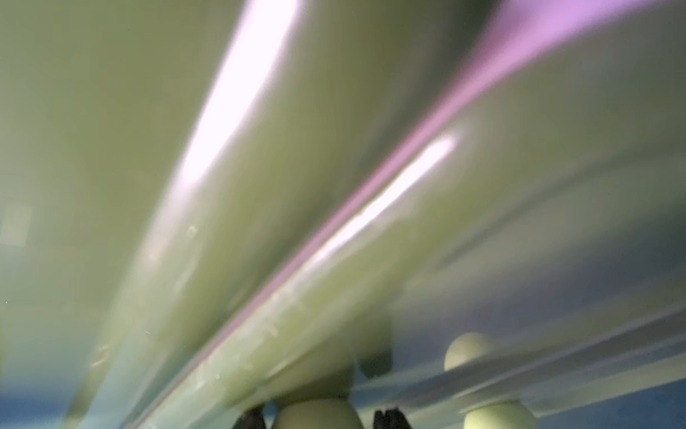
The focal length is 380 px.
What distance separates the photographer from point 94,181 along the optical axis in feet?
0.127

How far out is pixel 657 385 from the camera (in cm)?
13.9

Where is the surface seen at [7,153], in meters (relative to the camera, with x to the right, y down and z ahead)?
(-0.033, -0.006, 0.035)

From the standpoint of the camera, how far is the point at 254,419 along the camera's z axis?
85 mm

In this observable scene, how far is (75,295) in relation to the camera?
1.88 inches

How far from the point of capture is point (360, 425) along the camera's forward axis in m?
0.087

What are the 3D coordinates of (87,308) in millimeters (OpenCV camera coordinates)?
(-36, 12, 50)

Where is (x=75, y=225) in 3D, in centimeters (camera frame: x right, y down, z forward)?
(-3.0, 0.1, 4.1)

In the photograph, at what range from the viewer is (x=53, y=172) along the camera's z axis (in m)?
0.037

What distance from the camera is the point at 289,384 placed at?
8.1 cm

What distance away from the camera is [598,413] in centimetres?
15.0

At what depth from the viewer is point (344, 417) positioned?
0.281ft
